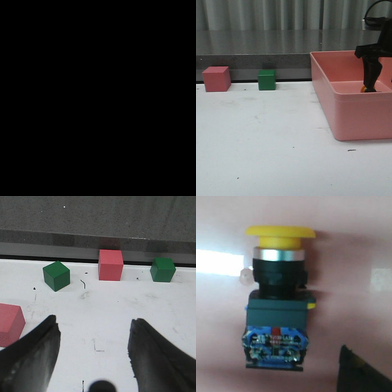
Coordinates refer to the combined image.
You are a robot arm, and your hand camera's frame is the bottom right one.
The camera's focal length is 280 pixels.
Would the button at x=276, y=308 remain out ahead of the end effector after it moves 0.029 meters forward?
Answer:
Yes
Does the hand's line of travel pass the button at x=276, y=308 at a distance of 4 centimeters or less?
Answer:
Yes
